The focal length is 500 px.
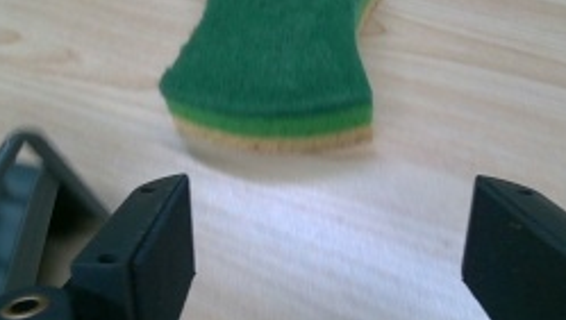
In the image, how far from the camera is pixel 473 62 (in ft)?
0.665

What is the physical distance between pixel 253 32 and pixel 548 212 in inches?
5.07

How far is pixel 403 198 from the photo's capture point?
0.173 metres

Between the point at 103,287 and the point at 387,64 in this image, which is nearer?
the point at 103,287

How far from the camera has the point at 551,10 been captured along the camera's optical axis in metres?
0.213

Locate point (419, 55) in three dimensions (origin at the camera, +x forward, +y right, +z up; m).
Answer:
(0.208, 0.057, 0.043)

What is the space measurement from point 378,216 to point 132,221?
0.105 metres

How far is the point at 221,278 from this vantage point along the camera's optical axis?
16.5 centimetres

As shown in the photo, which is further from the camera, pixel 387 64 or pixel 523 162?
pixel 387 64

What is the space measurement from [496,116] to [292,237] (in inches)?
3.57

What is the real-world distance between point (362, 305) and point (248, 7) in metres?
0.118

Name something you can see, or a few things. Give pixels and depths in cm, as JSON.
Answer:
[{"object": "sponge", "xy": [283, 30], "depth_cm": 18.5}]

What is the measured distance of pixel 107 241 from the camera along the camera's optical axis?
77 millimetres

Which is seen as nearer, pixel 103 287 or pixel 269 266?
pixel 103 287

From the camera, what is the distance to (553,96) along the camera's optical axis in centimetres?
18.9

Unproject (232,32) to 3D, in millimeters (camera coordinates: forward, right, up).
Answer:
(187, -18, 47)

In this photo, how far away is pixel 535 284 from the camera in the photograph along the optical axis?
7.9 centimetres

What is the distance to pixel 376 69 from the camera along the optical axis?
0.207 metres
